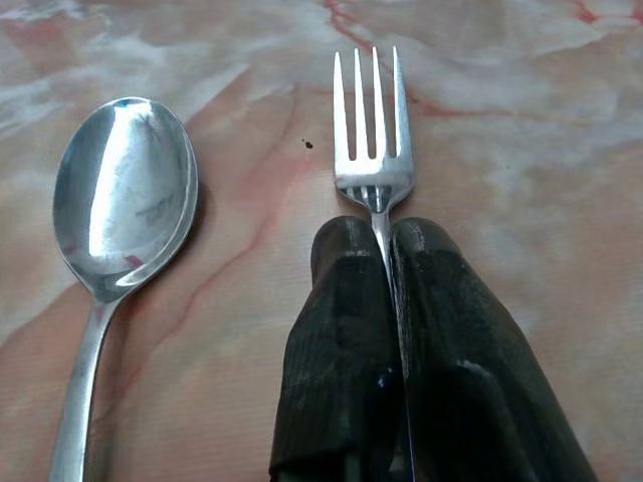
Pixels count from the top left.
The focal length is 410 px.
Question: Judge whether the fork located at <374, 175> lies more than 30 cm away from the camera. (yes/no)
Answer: No

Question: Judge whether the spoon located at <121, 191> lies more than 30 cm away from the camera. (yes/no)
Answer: No

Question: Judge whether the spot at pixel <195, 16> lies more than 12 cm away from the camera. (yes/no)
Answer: Yes

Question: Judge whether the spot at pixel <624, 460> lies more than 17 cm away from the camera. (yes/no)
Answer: No

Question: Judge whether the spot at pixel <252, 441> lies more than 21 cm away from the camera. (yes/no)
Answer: No

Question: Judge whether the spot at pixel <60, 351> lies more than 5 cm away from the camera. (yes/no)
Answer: Yes

